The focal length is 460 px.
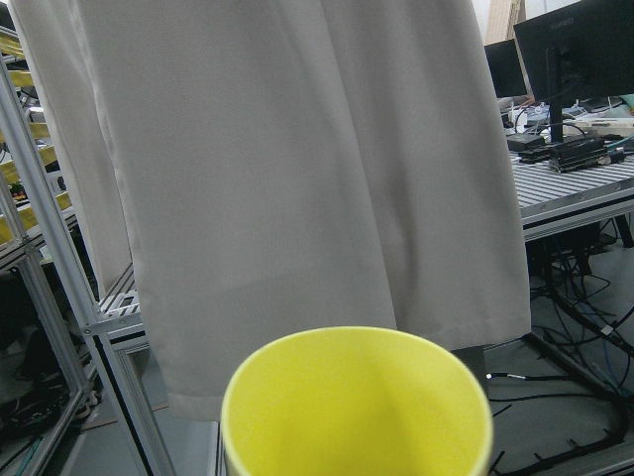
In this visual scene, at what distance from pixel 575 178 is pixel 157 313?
0.879m

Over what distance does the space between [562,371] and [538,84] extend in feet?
3.554

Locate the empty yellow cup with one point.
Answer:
(357,411)

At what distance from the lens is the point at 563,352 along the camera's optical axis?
1.550 metres

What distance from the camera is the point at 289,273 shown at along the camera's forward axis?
815mm

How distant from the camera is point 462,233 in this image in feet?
2.732

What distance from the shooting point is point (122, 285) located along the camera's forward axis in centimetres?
96.4

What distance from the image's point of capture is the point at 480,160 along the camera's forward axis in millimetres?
793

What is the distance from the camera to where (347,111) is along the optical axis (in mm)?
707

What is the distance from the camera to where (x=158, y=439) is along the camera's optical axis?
0.873m

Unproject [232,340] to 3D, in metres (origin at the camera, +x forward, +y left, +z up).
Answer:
(0.816, 0.150, -0.178)

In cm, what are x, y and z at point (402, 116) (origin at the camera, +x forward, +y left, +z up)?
(77.3, -14.4, 20.7)

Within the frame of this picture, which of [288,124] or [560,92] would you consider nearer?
[288,124]

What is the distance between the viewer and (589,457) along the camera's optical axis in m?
1.180

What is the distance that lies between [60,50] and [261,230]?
1.880 feet

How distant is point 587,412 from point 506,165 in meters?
0.947

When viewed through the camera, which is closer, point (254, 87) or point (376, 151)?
point (254, 87)

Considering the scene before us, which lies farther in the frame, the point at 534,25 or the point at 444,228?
the point at 534,25
